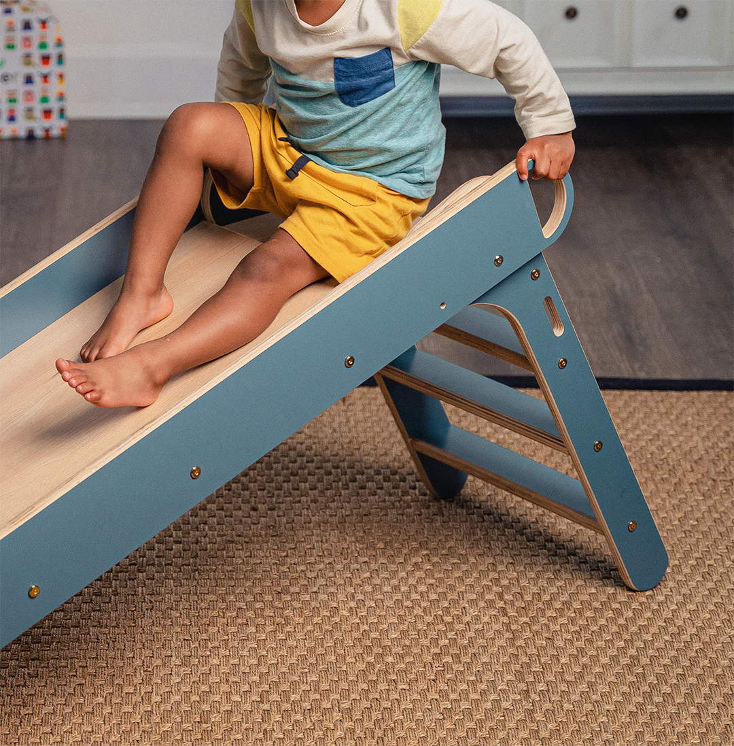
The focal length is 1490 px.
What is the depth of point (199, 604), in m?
2.03
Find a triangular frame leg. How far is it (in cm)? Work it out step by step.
Location: (568, 415)
Endpoints: (472, 304), (660, 579)
Apparent span = sqrt((660 - 472)^2 + (579 - 304)^2) = 333 px
Real span ≈ 43.6 cm
Distance from the camera = focal length * real span / apparent span = 1490 * 43.6 / 333 = 195.1 cm
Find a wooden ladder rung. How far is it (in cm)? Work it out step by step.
Location: (510, 473)
Endpoints: (412, 438), (601, 530)
Apparent span = sqrt((601 - 412)^2 + (530 - 438)^2) = 210 px
Real span ≈ 29.2 cm
Distance from the camera = focal length * real span / apparent span = 1490 * 29.2 / 210 = 207.2 cm
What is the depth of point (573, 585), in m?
2.07
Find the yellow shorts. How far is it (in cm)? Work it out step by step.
Location: (321, 200)
Endpoints: (232, 105), (391, 245)
Apparent span = sqrt((391 - 232)^2 + (245 - 105)^2) = 212 px
Real span ≈ 26.4 cm
Distance from the camera = focal length * real span / apparent span = 1490 * 26.4 / 212 = 185.5 cm
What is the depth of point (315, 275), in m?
1.86
